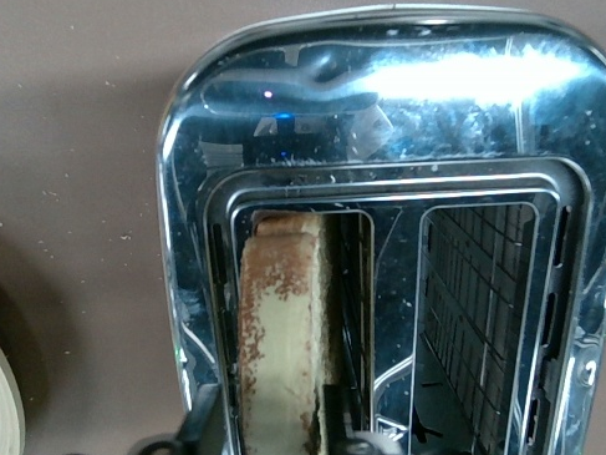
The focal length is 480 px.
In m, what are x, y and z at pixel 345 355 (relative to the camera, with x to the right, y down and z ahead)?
(0.016, 0.049, 0.182)

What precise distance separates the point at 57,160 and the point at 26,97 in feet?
0.14

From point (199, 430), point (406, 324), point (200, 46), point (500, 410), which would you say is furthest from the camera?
point (200, 46)

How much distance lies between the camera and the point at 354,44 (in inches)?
5.28

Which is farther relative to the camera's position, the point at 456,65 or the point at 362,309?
the point at 362,309

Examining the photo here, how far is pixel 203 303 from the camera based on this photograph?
0.16 m

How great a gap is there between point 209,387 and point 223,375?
0.01 m

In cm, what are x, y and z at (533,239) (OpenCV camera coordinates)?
(7.3, 0.4, 15.2)

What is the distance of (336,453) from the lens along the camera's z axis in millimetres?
115

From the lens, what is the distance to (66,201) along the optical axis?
331 millimetres

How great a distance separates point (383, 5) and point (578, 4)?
120 millimetres

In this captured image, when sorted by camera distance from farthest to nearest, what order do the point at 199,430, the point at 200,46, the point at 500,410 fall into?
the point at 200,46 → the point at 500,410 → the point at 199,430

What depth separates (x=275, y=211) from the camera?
14.8 cm

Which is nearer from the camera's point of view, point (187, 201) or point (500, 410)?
point (187, 201)

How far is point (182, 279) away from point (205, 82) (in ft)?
0.21

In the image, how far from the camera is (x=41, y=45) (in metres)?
0.30

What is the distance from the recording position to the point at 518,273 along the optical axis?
16.4cm

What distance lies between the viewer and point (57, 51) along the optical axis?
299 mm

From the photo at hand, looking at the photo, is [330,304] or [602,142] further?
[330,304]

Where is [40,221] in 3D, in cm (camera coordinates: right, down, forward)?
(-18.4, -0.4, 33.5)

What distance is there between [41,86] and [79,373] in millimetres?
217

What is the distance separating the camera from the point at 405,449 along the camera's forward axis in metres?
0.18

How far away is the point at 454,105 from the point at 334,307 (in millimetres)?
79
